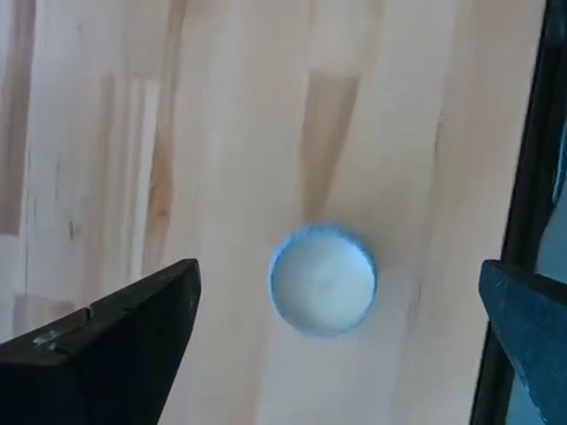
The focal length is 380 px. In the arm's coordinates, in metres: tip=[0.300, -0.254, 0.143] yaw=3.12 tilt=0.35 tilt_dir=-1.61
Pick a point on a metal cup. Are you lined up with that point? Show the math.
Metal cup: at (321, 278)
Spot straight below the gripper: (322, 250)
Offset right in the picture ≈ -0.001 m
Offset up in the picture ≈ -0.016 m
Picture right, in the arm's axes = (cos(yaw), sin(yaw)) = (cos(3.12), sin(3.12)) = (-1.000, 0.022)
Picture up, in the arm's axes = (-sin(yaw), cos(yaw)) = (-0.022, -1.000)
Move = offset right * picture right + offset up * picture up = -0.001 * (-1.000, 0.022) + (-0.016) * (-0.022, -1.000) = (0.001, 0.016) m
Goal = tip + move = (0.300, -0.254) + (0.001, 0.016) = (0.301, -0.238) m
Distance to move = sqrt(0.001^2 + 0.016^2) = 0.016 m
Lined up (within 0.02 m)? 0.016 < 0.02, so yes
